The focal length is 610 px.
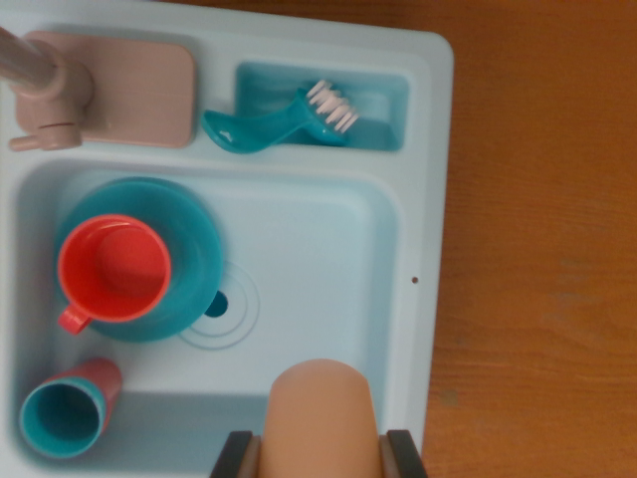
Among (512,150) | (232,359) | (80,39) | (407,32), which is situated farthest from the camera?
(512,150)

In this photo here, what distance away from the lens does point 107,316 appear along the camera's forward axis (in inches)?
13.24

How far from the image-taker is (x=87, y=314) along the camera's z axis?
1.095ft

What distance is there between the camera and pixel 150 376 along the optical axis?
1.270ft

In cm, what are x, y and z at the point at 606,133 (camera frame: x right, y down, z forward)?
(20.1, -7.9, 43.5)

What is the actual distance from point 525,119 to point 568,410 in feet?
0.719

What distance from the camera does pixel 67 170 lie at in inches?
13.43

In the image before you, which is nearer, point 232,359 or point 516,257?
point 232,359

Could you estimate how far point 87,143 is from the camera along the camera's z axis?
30.5 cm

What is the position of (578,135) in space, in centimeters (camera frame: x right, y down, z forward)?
(18.1, -7.7, 43.3)

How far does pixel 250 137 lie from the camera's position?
31.1 centimetres

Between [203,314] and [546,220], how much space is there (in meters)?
0.250

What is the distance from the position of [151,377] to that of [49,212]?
0.119m

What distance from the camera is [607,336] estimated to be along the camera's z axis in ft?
1.495

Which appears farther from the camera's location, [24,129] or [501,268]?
[501,268]

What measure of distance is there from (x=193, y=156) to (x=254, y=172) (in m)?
0.033

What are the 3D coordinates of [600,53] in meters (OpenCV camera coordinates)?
(0.193, -0.133, 0.427)

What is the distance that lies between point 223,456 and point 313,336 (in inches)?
10.39

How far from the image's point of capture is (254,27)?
31.1 centimetres

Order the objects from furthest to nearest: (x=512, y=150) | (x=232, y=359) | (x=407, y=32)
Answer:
(x=512, y=150) → (x=232, y=359) → (x=407, y=32)

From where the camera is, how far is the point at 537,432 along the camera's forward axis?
1.509 feet

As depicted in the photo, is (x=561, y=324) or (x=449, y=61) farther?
(x=561, y=324)

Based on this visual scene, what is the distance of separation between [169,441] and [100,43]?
8.97 inches
